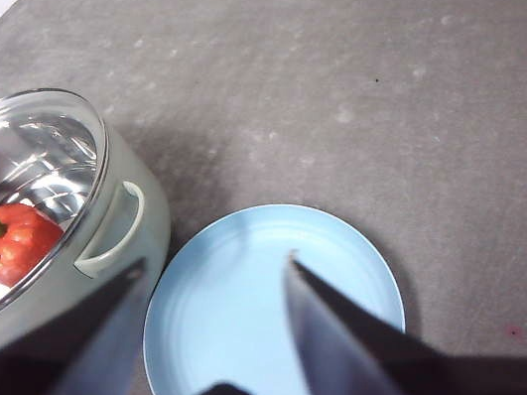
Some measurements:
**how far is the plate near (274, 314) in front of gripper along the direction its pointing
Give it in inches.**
7.2in

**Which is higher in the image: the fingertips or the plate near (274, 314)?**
the fingertips

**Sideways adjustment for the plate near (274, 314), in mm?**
47mm to the right

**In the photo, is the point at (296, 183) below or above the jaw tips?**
above

